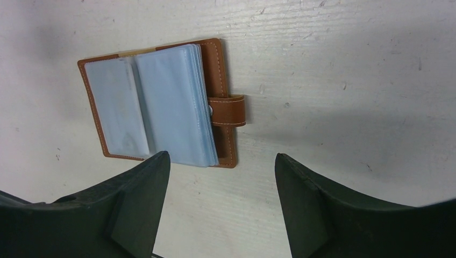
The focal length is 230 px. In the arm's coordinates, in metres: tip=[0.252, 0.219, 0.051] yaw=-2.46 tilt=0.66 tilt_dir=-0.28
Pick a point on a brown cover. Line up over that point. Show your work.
Brown cover: at (227, 105)
Going straight down, the gripper lands at: (244, 134)
Error right in the picture ~ -0.008 m
Error up in the picture ~ 0.027 m
Picture right, in the arm's axes = (cos(yaw), sin(yaw)) = (cos(-2.46), sin(-2.46)) = (-0.777, -0.630)
Picture up, in the arm's axes = (-sin(yaw), cos(yaw)) = (0.630, -0.777)
Move = error right * picture right + error up * picture up = -0.008 * (-0.777, -0.630) + 0.027 * (0.630, -0.777) = (0.023, -0.016) m
New position = tip + move = (0.252, 0.219) + (0.023, -0.016) = (0.275, 0.203) m
Distance to move = sqrt(0.023**2 + (-0.016)**2) = 0.028 m
Lined up before the move (within 0.02 m)? 0.028 >= 0.02, so no
